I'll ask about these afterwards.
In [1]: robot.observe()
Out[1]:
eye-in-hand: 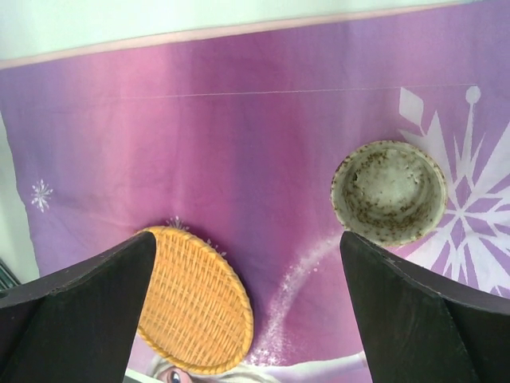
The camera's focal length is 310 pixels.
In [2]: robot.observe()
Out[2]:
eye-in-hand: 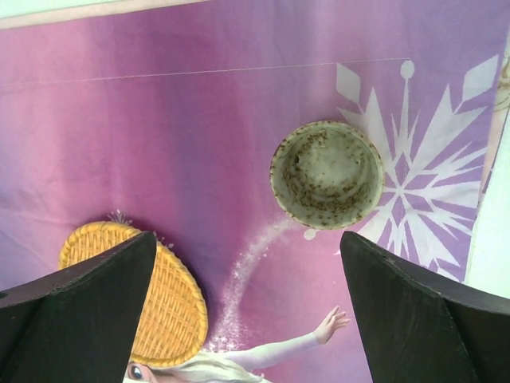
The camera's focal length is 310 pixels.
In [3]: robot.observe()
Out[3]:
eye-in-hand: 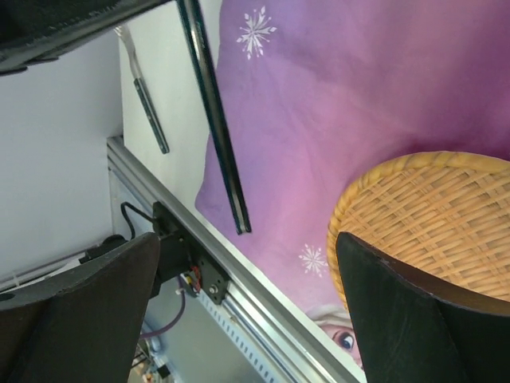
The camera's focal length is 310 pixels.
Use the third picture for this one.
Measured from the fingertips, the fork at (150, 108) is 36.9 cm away.
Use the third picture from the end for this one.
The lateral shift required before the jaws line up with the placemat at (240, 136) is 0.9 cm to the left.
